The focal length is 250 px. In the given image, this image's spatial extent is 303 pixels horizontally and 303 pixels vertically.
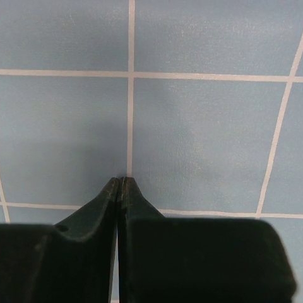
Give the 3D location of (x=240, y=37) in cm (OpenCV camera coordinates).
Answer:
(4.3, -5.6, 12.4)

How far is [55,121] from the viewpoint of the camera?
0.136 m

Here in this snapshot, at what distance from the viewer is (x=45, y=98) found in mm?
132

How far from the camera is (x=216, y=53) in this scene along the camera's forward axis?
12.7 cm

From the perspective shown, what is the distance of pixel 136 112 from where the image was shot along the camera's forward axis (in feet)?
0.446

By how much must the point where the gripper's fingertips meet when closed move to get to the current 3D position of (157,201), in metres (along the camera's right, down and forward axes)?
(0.023, 0.013, 0.008)

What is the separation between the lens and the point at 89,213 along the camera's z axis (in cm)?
8.7

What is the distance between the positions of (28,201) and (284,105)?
161 mm

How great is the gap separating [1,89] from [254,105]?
137 millimetres

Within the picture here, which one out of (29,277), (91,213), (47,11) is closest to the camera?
(29,277)

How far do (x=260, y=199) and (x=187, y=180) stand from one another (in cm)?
4.7

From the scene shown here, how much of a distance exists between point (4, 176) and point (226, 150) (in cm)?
13.5

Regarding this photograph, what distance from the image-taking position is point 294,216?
0.529ft

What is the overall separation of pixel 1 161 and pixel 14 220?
0.141 ft

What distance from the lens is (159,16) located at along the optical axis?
120 millimetres

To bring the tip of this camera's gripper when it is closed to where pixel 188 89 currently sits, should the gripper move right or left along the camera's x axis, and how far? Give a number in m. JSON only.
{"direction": "right", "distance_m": 0.038}

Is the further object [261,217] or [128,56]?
[261,217]

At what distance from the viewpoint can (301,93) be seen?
134 millimetres

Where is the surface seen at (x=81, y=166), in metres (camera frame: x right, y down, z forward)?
(-0.042, 0.009, 0.146)

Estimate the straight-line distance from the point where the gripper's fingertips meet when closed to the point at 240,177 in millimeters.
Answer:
72

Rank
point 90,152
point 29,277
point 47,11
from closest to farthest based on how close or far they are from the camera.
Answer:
point 29,277 < point 47,11 < point 90,152

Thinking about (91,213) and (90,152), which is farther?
(90,152)

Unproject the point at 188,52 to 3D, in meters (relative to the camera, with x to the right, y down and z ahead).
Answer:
(0.018, -0.049, 0.126)

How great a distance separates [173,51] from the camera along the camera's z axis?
126mm

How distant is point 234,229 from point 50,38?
0.127m

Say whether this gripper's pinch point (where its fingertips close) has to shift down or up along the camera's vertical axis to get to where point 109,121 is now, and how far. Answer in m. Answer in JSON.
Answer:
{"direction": "up", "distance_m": 0.035}

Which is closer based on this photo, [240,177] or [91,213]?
[91,213]
